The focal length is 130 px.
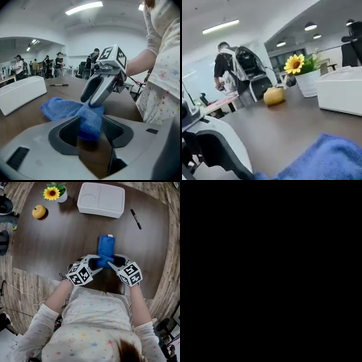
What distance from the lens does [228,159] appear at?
5.51 inches

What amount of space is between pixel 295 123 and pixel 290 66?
0.277 meters

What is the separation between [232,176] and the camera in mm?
204

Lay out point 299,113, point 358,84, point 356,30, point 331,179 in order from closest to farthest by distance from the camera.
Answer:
point 331,179 → point 358,84 → point 299,113 → point 356,30

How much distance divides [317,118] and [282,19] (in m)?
4.552

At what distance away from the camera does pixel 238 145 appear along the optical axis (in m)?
0.149

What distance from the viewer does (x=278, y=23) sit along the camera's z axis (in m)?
4.477

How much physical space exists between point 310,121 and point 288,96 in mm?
364

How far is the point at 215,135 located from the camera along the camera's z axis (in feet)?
0.504

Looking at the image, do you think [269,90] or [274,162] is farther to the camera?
[269,90]

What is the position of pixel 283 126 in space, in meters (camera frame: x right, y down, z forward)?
(0.031, 0.098, 0.350)

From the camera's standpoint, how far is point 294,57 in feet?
1.801

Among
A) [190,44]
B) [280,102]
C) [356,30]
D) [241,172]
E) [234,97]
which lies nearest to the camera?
[241,172]

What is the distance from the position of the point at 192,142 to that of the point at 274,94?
47.7cm

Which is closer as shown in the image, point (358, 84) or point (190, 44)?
point (358, 84)

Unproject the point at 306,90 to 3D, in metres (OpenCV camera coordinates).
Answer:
(0.141, 0.000, 0.537)

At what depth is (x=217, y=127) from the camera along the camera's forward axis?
0.165 m

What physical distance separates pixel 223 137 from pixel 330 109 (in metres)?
0.297

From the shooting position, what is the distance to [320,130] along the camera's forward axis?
0.266 meters

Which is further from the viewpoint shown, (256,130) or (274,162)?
(256,130)

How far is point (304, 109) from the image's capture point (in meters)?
0.429

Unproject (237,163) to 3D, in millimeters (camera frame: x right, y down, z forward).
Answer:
(-40, 79, 127)

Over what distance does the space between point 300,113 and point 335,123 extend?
0.463 feet
